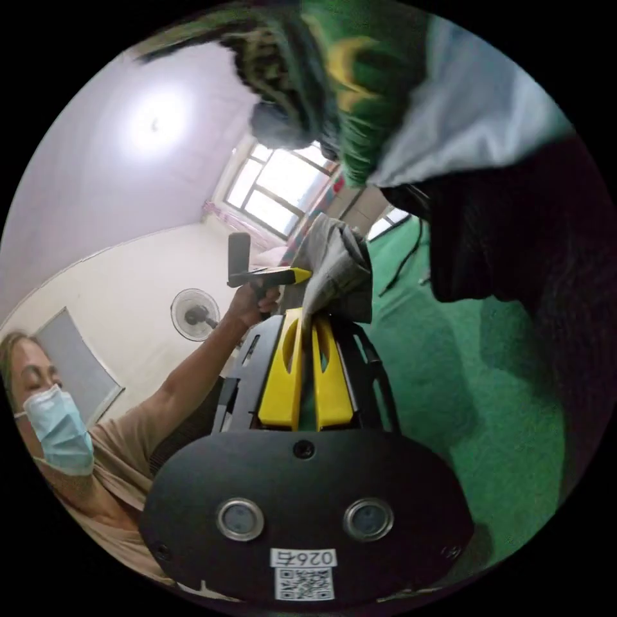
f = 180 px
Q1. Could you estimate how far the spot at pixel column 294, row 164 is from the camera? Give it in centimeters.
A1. 277.8cm.

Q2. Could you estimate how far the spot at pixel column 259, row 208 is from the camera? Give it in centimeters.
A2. 321.7cm.

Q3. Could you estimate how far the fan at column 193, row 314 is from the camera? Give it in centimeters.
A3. 146.1cm.

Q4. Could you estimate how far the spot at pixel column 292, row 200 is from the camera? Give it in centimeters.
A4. 310.6cm.

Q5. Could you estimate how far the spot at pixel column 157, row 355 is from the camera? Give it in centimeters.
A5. 140.8cm.

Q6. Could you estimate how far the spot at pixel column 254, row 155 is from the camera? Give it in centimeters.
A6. 268.8cm.

